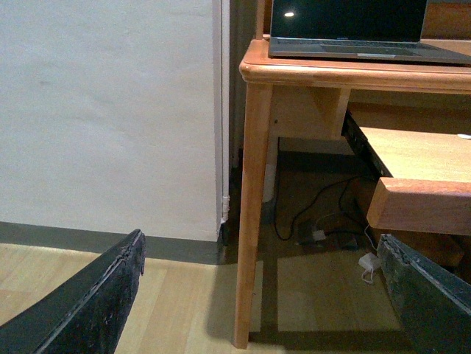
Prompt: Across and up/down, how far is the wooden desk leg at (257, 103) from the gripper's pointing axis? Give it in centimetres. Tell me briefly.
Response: Go 2.5 centimeters right and 4.7 centimeters down.

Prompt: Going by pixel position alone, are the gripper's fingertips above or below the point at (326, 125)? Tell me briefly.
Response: The gripper's fingertips appear below the point at (326, 125) in the photo.

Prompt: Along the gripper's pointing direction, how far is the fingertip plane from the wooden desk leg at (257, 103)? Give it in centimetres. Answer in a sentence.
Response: Only counting the approach direction, the wooden desk leg at (257, 103) is forward of the fingertip plane by 34.8 centimeters.

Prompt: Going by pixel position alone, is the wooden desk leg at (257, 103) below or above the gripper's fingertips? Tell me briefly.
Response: The wooden desk leg at (257, 103) appears above the gripper's fingertips in the image.

